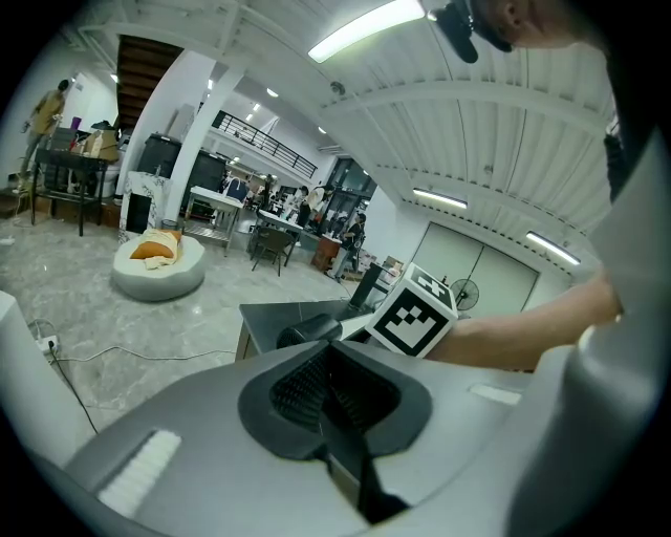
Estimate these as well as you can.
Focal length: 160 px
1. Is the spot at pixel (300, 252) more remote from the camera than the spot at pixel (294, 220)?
yes
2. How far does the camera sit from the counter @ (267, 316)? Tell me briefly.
Close to 0.33 m.
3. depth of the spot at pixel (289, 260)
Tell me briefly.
I'd estimate 3.21 m.
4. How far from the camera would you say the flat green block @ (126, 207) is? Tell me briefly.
No flat green block in view, so I can't say.
